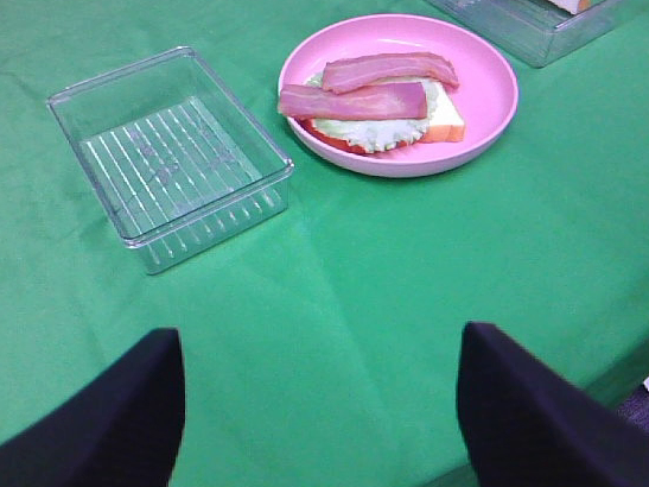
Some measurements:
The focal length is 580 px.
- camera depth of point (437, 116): 19.6 inches
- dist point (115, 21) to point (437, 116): 15.1 inches
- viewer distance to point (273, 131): 20.7 inches
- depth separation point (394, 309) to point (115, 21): 9.0 inches
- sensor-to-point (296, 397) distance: 14.8 inches
